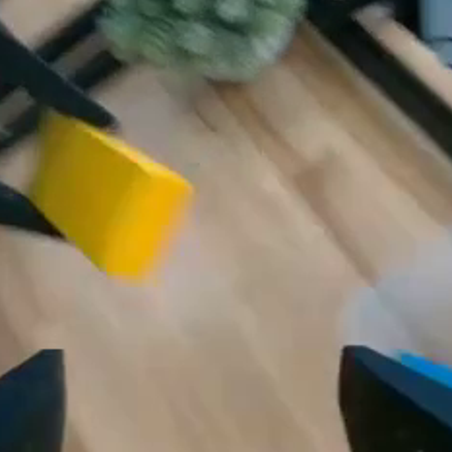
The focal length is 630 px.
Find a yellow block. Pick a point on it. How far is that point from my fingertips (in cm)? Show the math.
Where the fingertips would meet: at (210, 373), depth ≈ 10.9 cm
Yellow block: at (109, 194), depth ≈ 16.6 cm
Ahead = object depth - fingertip depth = 16.6 - 10.9 = 5.7 cm
Right of the fingertips ≈ -2.1 cm
Down from the fingertips ≈ -3.7 cm
Distance = √(ahead² + right² + down²) = √(5.7² + (-2.1)² + (-3.7)²) = 7.1 cm
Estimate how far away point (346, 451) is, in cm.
39.0
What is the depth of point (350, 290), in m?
0.425
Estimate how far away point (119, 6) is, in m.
0.448
